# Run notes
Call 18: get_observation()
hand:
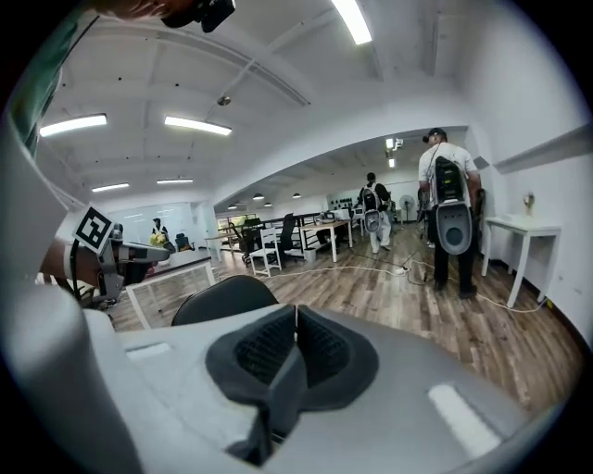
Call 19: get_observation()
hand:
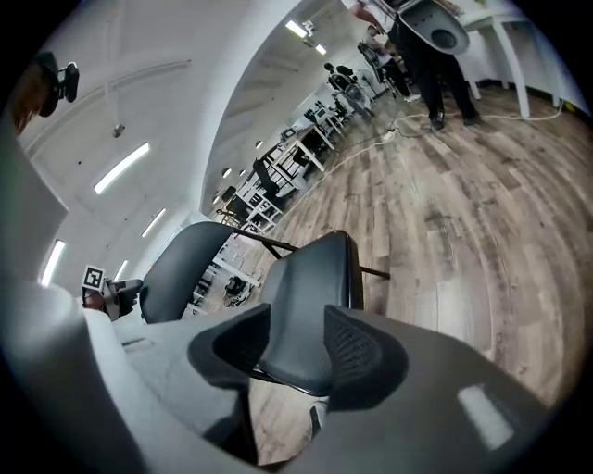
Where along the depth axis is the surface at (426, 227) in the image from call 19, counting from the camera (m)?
0.5m
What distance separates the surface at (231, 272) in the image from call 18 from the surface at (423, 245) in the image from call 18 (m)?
4.5m
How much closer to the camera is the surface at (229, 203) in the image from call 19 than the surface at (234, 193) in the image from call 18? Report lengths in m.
2.1m
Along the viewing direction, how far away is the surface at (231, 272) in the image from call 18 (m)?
3.0m
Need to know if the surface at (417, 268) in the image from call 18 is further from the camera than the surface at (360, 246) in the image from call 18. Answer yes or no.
No
